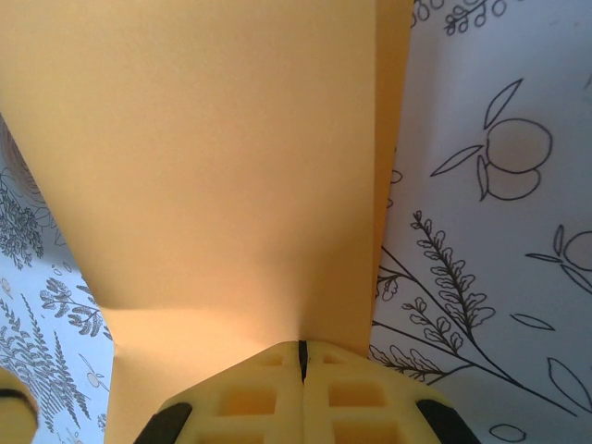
Farther one, point (204, 370) or point (457, 257)?
[A] point (204, 370)
[B] point (457, 257)
A
How far off is point (414, 333) from whoever took this picture?
[A] 11.8 cm
[B] 3.3 cm
[C] 7.7 cm
[D] 5.0 cm
C
the depth at point (102, 91)?
[A] 9.4 cm
[B] 13.6 cm
A
Could you work out the distance between point (544, 283) and point (450, 265)? In cm, please.
1.5 cm
So how far away from us is point (544, 283) in this picture?
[A] 1.4 cm
[B] 2.9 cm
[C] 6.2 cm
C
